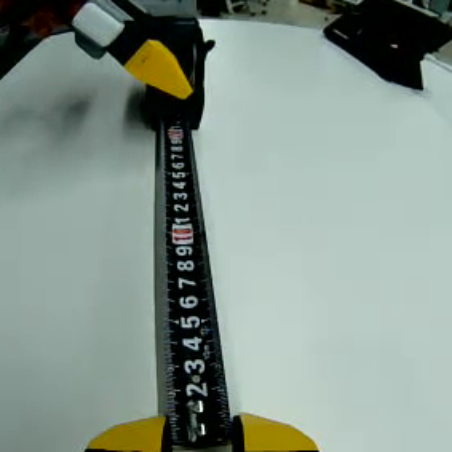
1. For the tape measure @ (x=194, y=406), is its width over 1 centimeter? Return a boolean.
True
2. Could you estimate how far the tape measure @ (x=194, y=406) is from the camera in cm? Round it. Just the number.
11
